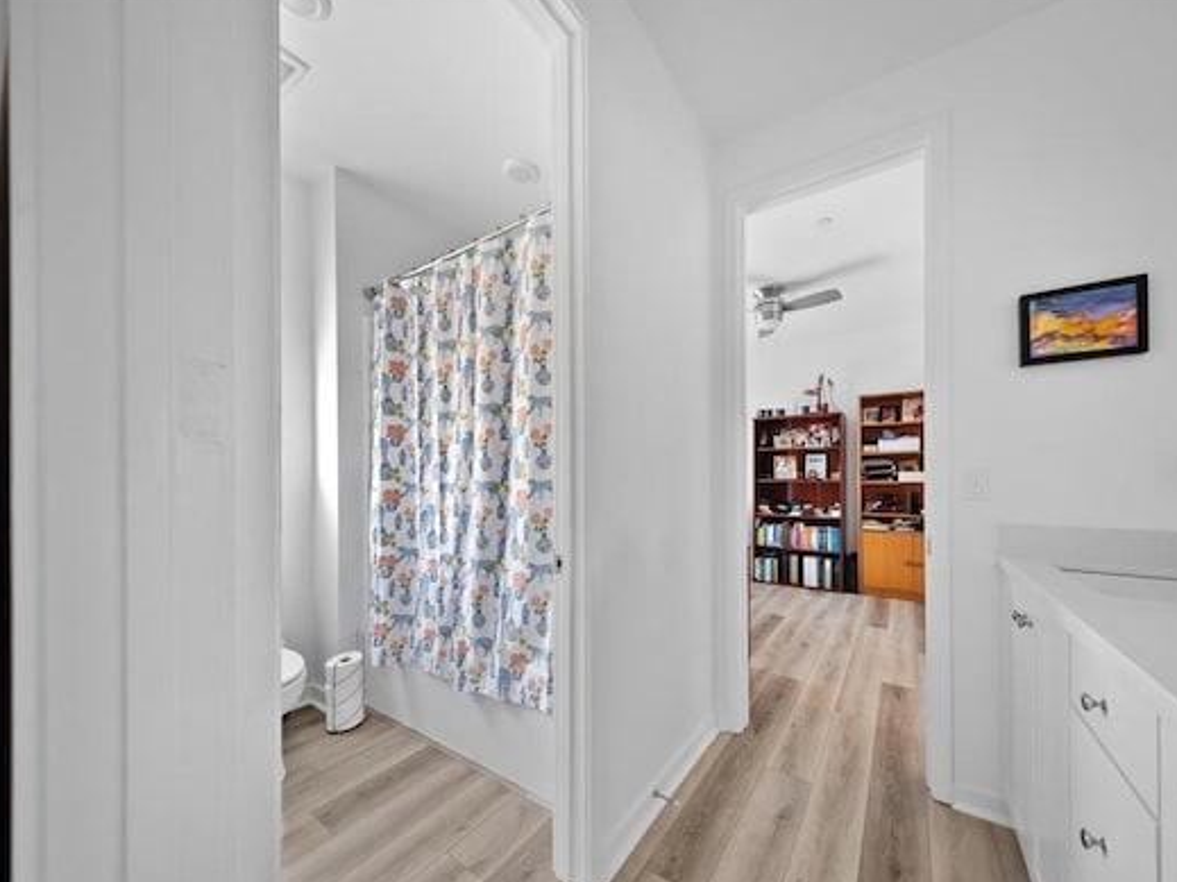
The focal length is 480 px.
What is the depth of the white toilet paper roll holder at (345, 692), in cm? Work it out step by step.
Opposite edges: (343, 652), (345, 732)
True span ≈ 33.7 cm
Span in the image = √((345 - 343)² + (732 - 652)²) = 80 px
Depth = focal length · true span / span in the image = 480 · 33.7 / 80 = 202.2 cm
